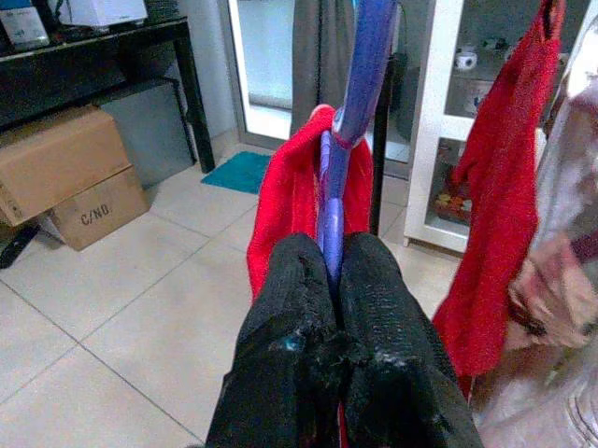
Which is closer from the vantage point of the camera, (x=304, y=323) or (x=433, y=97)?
(x=304, y=323)

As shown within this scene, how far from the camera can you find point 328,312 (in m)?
0.066

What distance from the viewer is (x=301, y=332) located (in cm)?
6.0

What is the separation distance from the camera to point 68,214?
1289mm

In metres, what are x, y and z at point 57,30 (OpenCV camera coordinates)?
(-0.805, -0.635, 1.259)

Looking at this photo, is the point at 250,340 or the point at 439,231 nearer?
the point at 250,340

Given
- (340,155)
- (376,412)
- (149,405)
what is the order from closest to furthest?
(376,412) → (340,155) → (149,405)

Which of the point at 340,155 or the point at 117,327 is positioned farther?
the point at 117,327

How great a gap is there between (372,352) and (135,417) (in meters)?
0.989

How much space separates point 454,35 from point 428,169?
1.117ft

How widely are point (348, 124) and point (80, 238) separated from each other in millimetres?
1500

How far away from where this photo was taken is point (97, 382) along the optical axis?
935 mm

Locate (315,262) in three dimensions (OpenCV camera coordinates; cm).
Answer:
(0.4, 0.9, 7.7)

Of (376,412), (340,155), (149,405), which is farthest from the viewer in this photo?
(149,405)

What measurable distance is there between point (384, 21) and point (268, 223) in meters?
0.086

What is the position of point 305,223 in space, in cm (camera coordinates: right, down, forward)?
(0.3, 0.2, 13.3)

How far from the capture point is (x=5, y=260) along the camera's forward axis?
133.7cm

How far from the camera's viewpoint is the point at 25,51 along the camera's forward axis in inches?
42.42

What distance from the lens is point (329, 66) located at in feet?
4.214

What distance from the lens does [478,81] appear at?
922mm

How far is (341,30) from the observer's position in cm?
121.4

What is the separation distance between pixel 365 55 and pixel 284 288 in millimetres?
43

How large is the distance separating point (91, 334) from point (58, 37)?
0.930 metres
